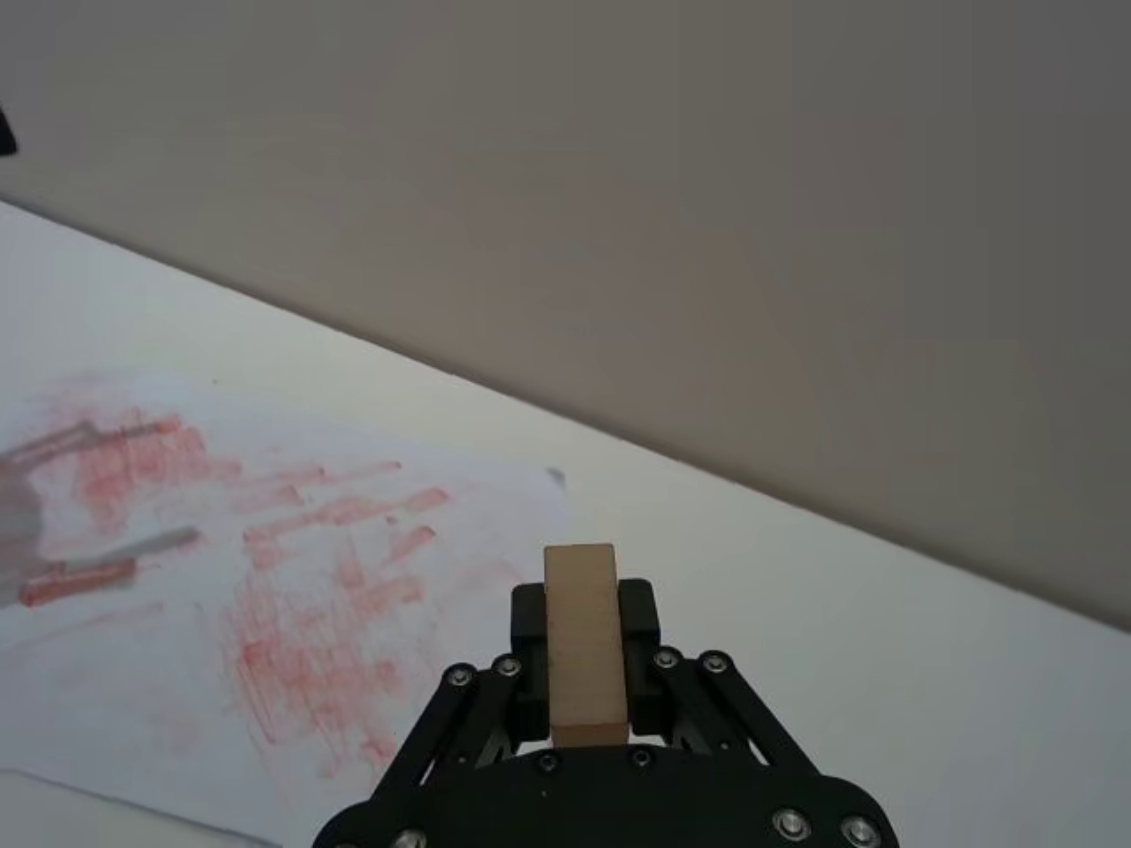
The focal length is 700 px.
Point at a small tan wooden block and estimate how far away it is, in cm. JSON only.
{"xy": [584, 610], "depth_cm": 15.6}
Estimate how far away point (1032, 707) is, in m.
0.299
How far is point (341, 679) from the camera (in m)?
0.265
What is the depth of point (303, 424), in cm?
35.8
